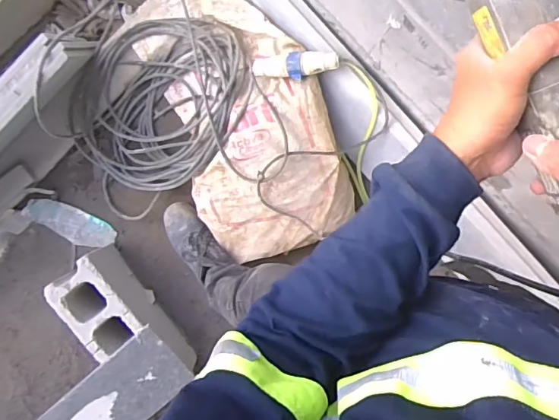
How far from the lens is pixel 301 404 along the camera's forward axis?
0.30m

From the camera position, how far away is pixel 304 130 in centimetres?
114.6

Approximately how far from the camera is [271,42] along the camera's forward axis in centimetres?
118.9

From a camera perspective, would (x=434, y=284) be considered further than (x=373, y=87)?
No

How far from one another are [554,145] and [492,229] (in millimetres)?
880

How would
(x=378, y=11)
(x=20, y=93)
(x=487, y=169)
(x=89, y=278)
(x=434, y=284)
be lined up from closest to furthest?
(x=487, y=169)
(x=434, y=284)
(x=378, y=11)
(x=20, y=93)
(x=89, y=278)

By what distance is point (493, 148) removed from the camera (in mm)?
347

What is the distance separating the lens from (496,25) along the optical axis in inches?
13.33

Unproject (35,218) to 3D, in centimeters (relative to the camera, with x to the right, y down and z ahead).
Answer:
(-67.4, 2.4, 133.9)

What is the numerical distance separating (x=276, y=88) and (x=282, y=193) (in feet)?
0.81

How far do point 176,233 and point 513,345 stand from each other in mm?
1061

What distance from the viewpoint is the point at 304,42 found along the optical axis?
111.6cm

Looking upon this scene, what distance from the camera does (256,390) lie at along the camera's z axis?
29.7cm

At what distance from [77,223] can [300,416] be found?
125.4 cm

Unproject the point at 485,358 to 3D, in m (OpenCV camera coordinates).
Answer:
(0.126, 0.091, 0.296)

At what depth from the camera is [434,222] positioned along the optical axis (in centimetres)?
35.5

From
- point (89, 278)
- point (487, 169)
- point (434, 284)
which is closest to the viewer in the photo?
point (487, 169)

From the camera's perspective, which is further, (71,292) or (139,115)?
(139,115)

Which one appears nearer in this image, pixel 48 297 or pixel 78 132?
pixel 48 297

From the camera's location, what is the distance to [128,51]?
1.28 meters

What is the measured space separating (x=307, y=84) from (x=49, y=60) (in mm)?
568

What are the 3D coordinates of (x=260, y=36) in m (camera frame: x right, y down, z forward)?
(-0.048, -0.430, 1.206)

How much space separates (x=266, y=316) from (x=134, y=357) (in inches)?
35.72
